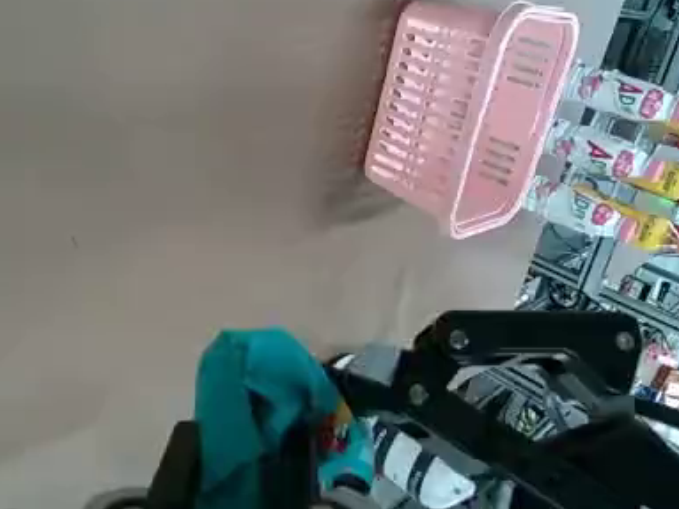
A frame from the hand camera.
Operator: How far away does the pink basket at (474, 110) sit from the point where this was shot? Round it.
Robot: 75 cm
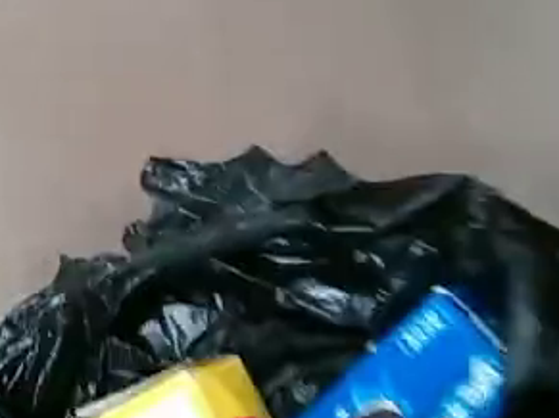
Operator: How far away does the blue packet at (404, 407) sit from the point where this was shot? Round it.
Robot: 31 cm
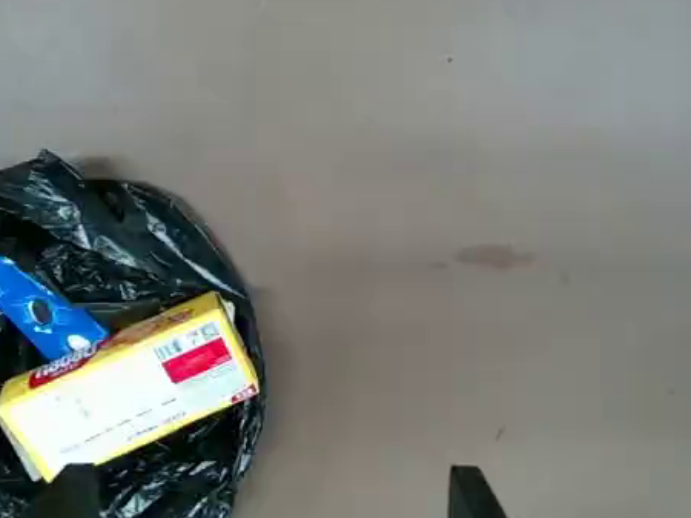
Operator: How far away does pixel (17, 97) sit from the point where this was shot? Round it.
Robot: 49 cm
